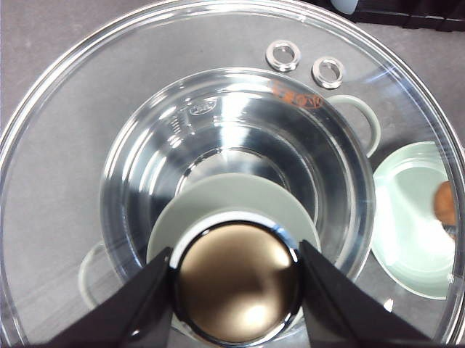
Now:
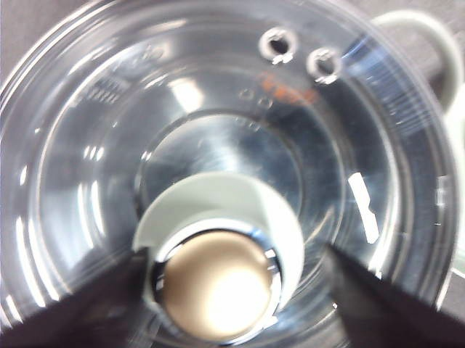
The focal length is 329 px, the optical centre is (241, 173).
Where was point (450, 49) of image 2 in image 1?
[372, 115]
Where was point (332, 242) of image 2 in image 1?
[308, 241]
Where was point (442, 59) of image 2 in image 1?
[369, 120]
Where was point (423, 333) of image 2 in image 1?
on the gripper
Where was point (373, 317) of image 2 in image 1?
on the gripper
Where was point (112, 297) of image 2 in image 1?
on the gripper
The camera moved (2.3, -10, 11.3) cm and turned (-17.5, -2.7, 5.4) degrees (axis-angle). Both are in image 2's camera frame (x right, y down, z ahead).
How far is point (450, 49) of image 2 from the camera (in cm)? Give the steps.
Same point in image 1: (372, 115)
Lens distortion: small
Corrected for the turn = (372, 115) rotated by (17.5, 2.7, -5.4) degrees = (395, -16)
Disparity in y = -16 - 49 = -65 px
Pixels from centre = -16 - 173 = -189 px
Depth = (focal length * move down - pixels from centre * move ahead) / disparity = (329 * (-10) - (-189) * 11.3) / (-65) = (-3290 - (-2135.7)) / (-65) = -1154.3 / (-65) = 17.8 cm
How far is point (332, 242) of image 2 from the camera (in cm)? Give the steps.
Same point in image 1: (308, 241)
Lens distortion: small
Corrected for the turn = (308, 241) rotated by (17.5, 2.7, -5.4) degrees = (325, 132)
Disparity in y = 132 - 242 = -110 px
Pixels from centre = 132 - 173 = -41 px
Depth = (focal length * move down - pixels from centre * move ahead) / disparity = (329 * (-10) - (-41) * 11.3) / (-110) = (-3290 - (-463.3)) / (-110) = -2826.7 / (-110) = 25.7 cm
